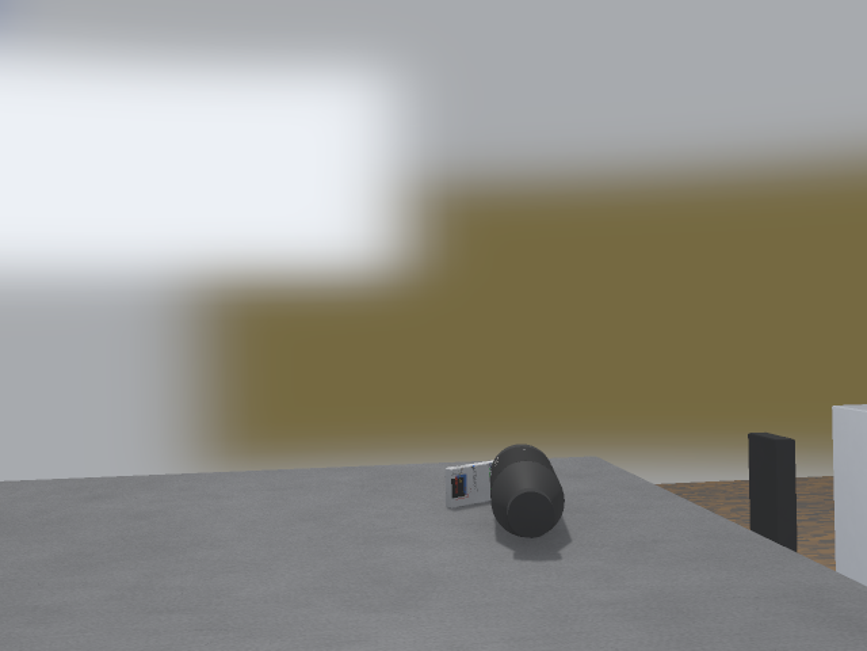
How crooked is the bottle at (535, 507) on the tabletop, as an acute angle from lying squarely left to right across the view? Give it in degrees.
87
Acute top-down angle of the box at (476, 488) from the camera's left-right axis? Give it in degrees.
39
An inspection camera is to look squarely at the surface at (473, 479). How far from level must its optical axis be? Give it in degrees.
0
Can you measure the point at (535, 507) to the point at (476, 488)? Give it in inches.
7
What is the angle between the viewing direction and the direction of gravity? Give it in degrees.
90
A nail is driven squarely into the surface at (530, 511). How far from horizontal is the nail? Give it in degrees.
0
